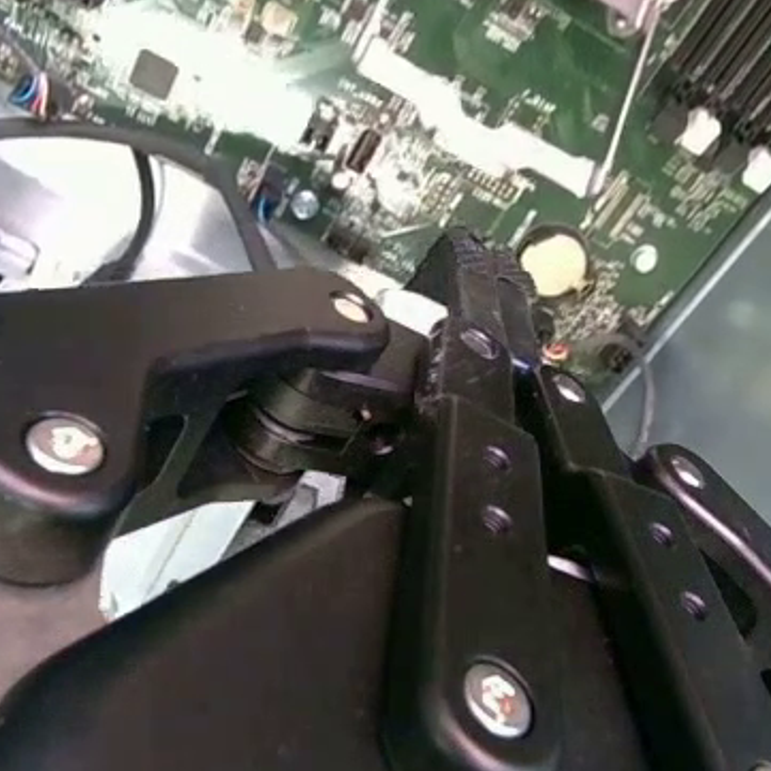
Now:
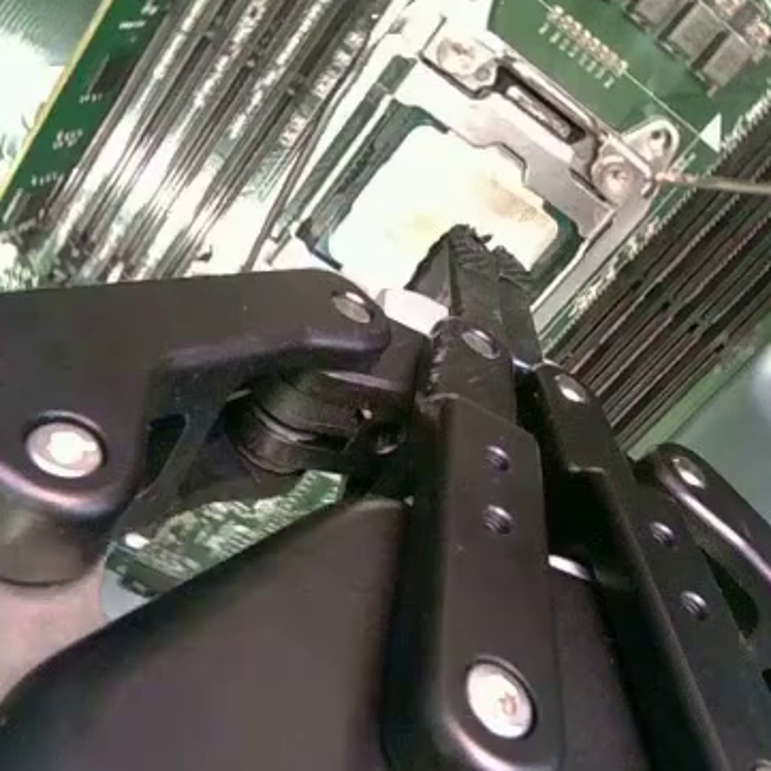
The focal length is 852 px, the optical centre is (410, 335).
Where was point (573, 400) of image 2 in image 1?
on the gripper
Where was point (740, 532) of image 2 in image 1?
on the gripper
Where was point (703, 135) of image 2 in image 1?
out of view
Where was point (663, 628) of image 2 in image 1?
on the gripper
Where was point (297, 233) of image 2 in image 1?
out of view
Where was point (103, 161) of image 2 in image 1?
out of view
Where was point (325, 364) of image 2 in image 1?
on the gripper
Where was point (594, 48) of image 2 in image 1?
out of view
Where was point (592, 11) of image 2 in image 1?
out of view
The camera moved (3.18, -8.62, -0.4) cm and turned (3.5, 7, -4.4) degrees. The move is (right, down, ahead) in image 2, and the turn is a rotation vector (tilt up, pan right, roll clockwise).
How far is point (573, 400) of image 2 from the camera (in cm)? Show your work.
In image 1: it moves with the camera, so can't triangulate
Estimated depth: about 12.5 cm
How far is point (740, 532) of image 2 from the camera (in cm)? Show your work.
In image 1: it moves with the camera, so can't triangulate
Estimated depth: about 11.0 cm
